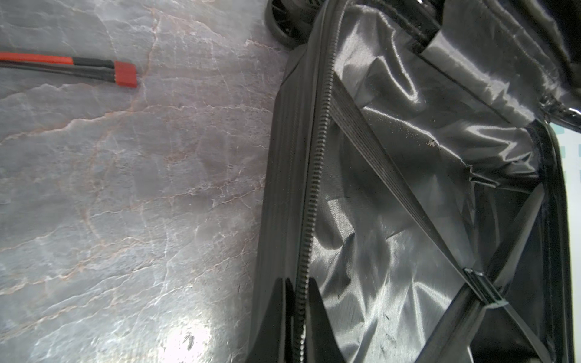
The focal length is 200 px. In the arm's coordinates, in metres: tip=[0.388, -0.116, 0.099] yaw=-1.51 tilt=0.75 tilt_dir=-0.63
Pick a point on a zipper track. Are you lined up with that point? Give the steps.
Zipper track: at (299, 296)
Going straight down, the gripper lands at: (240, 250)
Offset right in the picture ≈ -0.008 m (measured parallel to the ground, though from here the point appears right of the landing spot)
Offset up in the picture ≈ 0.007 m (measured parallel to the ground, though from here the point appears below the landing spot)
Picture right, in the arm's axes = (cos(yaw), sin(yaw)) = (cos(-1.51), sin(-1.51)) = (0.061, -0.998)
Picture up, in the arm's axes = (-sin(yaw), cos(yaw)) = (0.998, 0.061)
Move = offset right · picture right + offset up · picture up = -0.008 · (0.061, -0.998) + 0.007 · (0.998, 0.061) = (0.006, 0.008) m
Goal = tip + move = (0.388, -0.116) + (0.006, 0.008) = (0.394, -0.108) m
Length of the move = √(0.006² + 0.008²) = 0.010 m
Lined up (within 0.02 m)? 0.010 < 0.02, so yes
